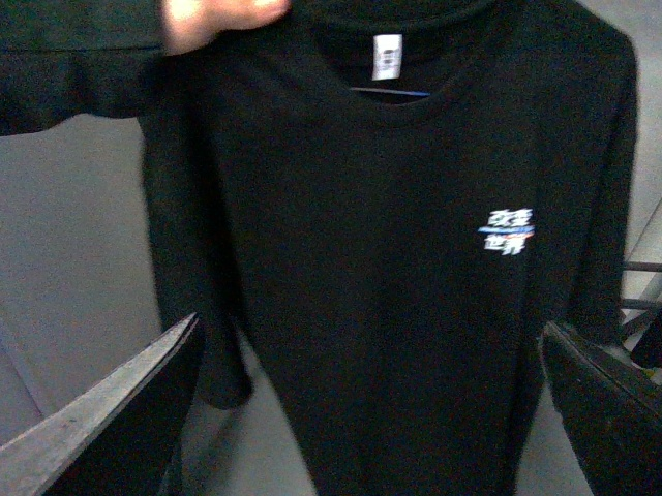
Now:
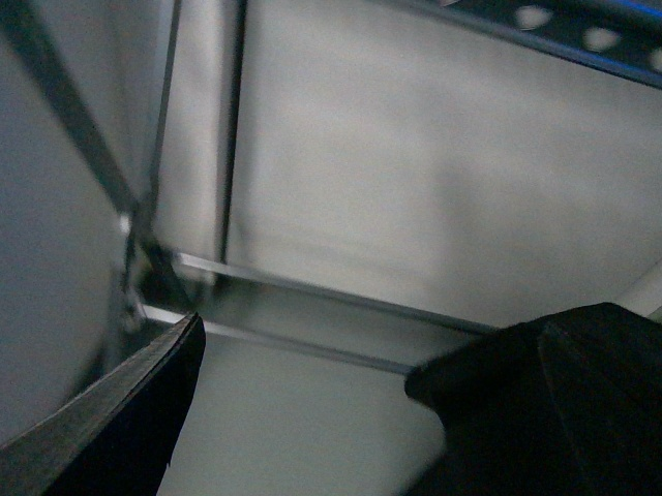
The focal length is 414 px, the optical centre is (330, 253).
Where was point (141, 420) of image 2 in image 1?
on the gripper
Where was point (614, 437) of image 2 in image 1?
on the gripper
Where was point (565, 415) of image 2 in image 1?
on the gripper
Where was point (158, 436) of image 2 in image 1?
on the gripper
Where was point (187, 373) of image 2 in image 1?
on the gripper
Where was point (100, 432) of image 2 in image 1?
on the gripper
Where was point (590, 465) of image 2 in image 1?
on the gripper
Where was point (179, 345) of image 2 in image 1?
on the gripper
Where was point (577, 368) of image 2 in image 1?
on the gripper
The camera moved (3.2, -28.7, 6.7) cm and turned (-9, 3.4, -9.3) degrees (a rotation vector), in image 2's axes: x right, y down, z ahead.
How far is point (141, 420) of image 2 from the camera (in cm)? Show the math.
Same point in image 1: it moves with the camera, so can't triangulate
Depth ~ 7.2 cm
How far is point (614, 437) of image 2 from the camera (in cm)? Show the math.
Same point in image 1: it moves with the camera, so can't triangulate
Depth ~ 7.6 cm
